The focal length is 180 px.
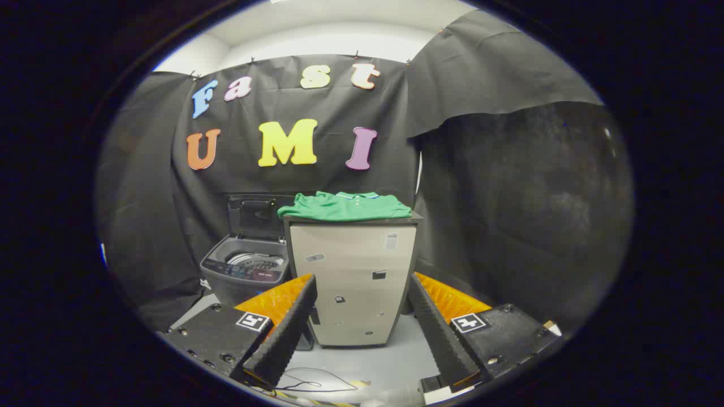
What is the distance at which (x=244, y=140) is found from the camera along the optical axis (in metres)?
0.88

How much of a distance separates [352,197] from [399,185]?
19.09 inches

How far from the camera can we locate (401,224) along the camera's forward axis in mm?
511

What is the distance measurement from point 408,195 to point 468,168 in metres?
0.48

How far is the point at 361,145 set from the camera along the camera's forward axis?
103.5 centimetres

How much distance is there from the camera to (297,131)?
943 millimetres

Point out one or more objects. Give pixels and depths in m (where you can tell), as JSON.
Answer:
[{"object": "folded green shirt", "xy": [344, 206], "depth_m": 0.551}, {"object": "grey washing machine", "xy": [246, 270]}, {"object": "pale cabinet", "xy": [352, 282], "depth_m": 0.539}, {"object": "floor", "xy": [373, 367]}, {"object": "thin cable", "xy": [303, 382]}]

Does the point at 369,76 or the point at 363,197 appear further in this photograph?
the point at 369,76

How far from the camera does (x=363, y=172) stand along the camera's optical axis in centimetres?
107.8

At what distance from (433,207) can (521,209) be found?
0.52 m

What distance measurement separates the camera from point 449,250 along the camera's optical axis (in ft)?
2.58

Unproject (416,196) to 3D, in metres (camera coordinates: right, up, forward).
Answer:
(0.300, 0.060, 1.083)

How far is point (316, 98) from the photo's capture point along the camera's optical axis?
0.91 metres

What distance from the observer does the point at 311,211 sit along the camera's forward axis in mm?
494

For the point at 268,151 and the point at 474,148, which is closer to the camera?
the point at 474,148

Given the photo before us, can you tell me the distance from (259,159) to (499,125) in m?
1.21

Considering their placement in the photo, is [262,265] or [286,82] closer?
[262,265]

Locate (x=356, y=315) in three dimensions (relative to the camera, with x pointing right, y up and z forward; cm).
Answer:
(-4.3, -49.2, 58.4)
